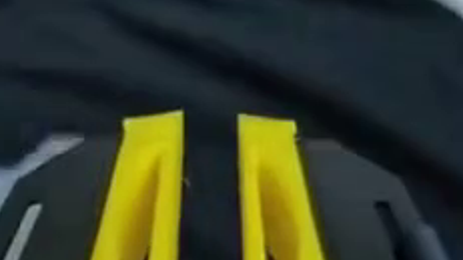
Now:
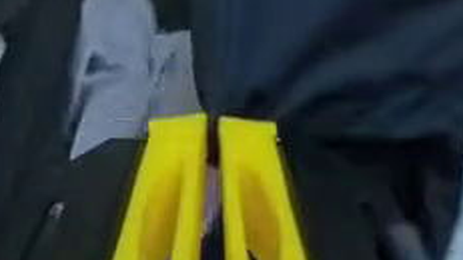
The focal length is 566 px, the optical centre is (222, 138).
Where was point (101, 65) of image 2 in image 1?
out of view
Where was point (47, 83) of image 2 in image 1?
out of view
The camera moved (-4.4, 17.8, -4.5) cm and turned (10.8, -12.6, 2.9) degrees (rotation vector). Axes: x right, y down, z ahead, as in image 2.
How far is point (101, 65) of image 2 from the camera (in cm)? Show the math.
In image 1: out of view, so can't triangulate
Depth ≈ 49.6 cm
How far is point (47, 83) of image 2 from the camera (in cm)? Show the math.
In image 1: out of view, so can't triangulate
Depth ≈ 54.2 cm
